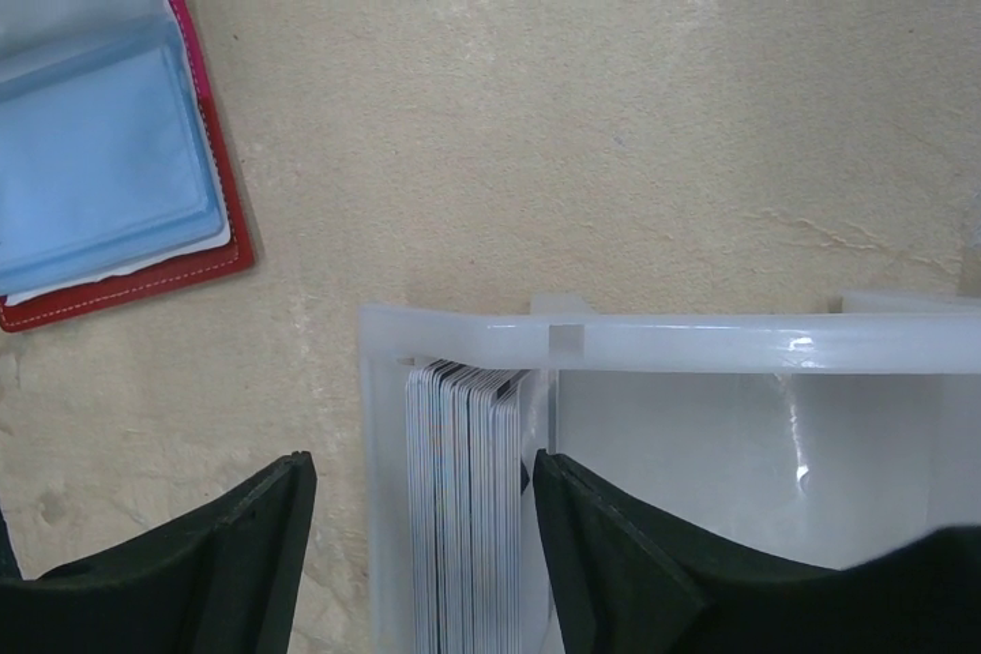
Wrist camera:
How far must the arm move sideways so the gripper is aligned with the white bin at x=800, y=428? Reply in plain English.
0.118 metres to the right.
